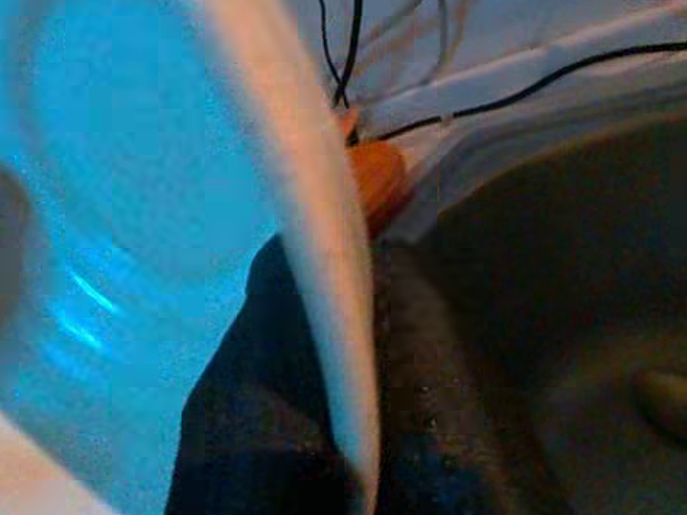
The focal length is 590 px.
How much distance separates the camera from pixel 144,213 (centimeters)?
Pixel 144,213 appears at a camera distance of 12.6 centimeters.
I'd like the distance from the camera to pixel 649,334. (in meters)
The camera sees pixel 649,334 at a depth of 0.424 meters.
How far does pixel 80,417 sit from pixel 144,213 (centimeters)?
Pixel 80,417 lies at a distance from pixel 144,213 of about 6.8 centimeters.
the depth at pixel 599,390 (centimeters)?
In this image, the depth of pixel 599,390 is roughly 42.9 centimeters.
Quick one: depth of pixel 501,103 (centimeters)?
Seen from the camera, pixel 501,103 lies at a depth of 49.8 centimeters.
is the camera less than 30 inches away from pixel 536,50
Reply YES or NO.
YES
